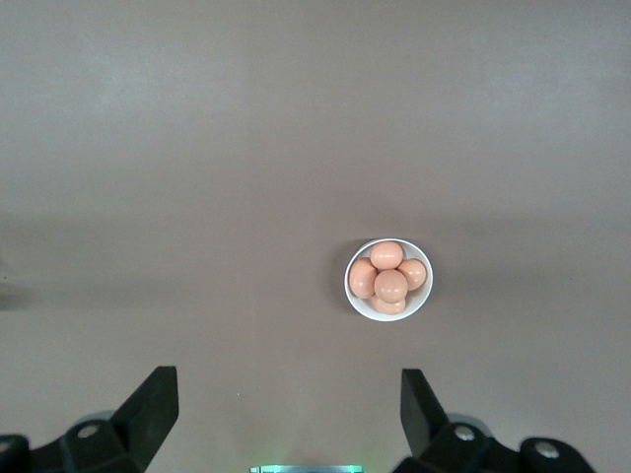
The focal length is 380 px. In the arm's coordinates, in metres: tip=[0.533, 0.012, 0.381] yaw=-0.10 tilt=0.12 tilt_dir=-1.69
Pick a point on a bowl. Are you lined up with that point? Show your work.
Bowl: pixel (415, 300)
Going straight down, the gripper lands at: (307, 216)
Offset right in the image ≈ 0.148 m
Offset up in the image ≈ -0.112 m
Image right, in the arm's axes = (cos(yaw), sin(yaw)) = (cos(-0.10), sin(-0.10)) = (0.995, -0.100)
Image up, in the arm's axes = (-sin(yaw), cos(yaw)) = (0.100, 0.995)
Move = offset right * image right + offset up * image up = 0.148 * (0.995, -0.100) + (-0.112) * (0.100, 0.995) = (0.136, -0.126) m
Target = tip + move = (0.533, 0.012) + (0.136, -0.126) = (0.669, -0.114) m
Length of the move = sqrt(0.136^2 + (-0.126)^2) = 0.185 m
Lined up (within 0.02 m)? 0.185 >= 0.02, so no
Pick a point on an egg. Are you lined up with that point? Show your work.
Egg: pixel (390, 283)
Going straight down, the gripper lands at: (307, 216)
Offset right in the image ≈ 0.108 m
Offset up in the image ≈ -0.079 m
Image right, in the arm's axes = (cos(yaw), sin(yaw)) = (cos(-0.10), sin(-0.10)) = (0.995, -0.100)
Image up, in the arm's axes = (-sin(yaw), cos(yaw)) = (0.100, 0.995)
Move = offset right * image right + offset up * image up = 0.108 * (0.995, -0.100) + (-0.079) * (0.100, 0.995) = (0.100, -0.089) m
Target = tip + move = (0.533, 0.012) + (0.100, -0.089) = (0.633, -0.077) m
Length of the move = sqrt(0.100^2 + (-0.089)^2) = 0.134 m
Lined up (within 0.02 m)? 0.134 >= 0.02, so no
